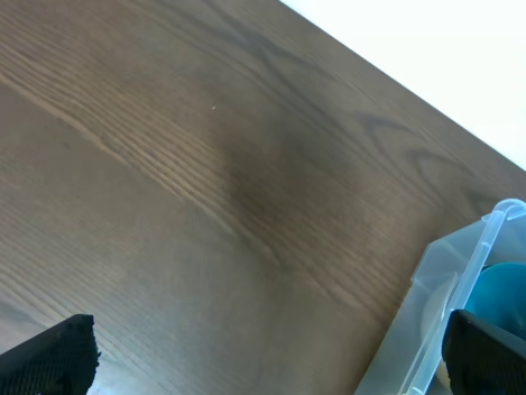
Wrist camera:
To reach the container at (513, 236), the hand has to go right.
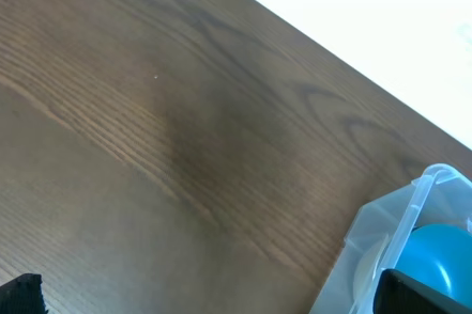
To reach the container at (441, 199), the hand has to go right.
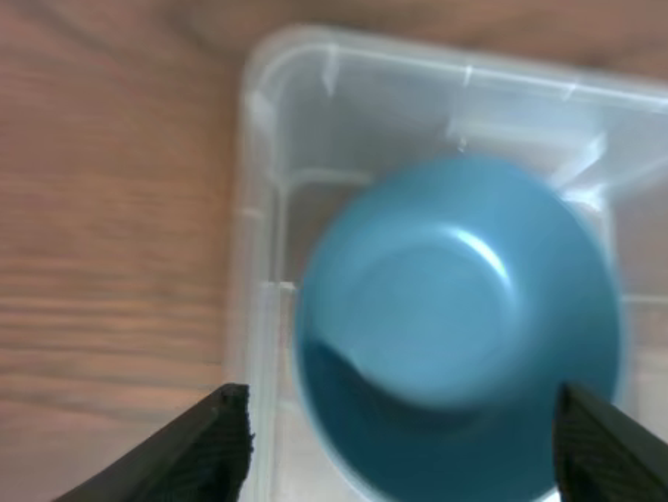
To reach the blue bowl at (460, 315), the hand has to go right.
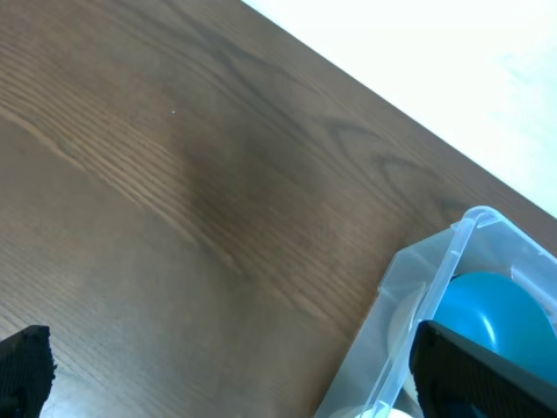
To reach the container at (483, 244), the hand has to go right.
